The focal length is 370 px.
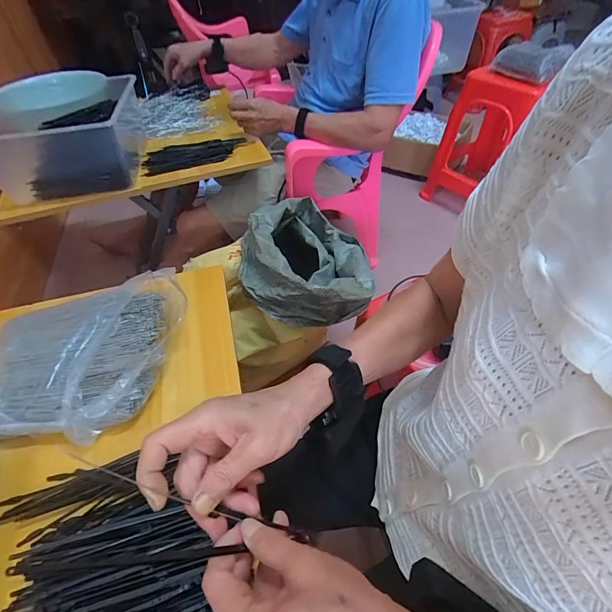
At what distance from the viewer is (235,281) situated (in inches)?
29.21

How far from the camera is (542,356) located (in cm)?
20.2

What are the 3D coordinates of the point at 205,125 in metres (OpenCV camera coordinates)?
(-0.255, -0.460, 0.932)

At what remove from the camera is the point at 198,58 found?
1.00 meters

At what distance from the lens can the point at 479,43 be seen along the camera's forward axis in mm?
2003

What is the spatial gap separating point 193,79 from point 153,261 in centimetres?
66.1

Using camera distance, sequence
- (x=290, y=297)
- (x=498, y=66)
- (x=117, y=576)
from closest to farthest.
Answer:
(x=117, y=576), (x=290, y=297), (x=498, y=66)

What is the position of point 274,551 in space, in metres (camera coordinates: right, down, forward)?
(-0.019, 0.153, 0.228)

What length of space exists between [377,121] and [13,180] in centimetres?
75.2

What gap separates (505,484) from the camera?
227 millimetres

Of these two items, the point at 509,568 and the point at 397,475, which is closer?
the point at 509,568

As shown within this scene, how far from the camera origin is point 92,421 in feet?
1.31

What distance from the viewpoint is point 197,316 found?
0.67 meters

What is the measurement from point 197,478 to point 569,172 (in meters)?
0.29

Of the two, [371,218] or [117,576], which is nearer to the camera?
[117,576]

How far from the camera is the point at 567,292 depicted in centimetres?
17.8

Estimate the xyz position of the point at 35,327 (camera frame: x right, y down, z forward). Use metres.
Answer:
(-0.348, 0.028, 0.470)

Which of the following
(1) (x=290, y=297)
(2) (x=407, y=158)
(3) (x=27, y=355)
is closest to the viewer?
(3) (x=27, y=355)

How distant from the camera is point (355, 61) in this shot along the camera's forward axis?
891 millimetres

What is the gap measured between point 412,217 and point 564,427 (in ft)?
5.12

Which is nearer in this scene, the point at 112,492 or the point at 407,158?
the point at 112,492

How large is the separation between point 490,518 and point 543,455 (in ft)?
0.27

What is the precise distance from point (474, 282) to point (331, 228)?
639 mm
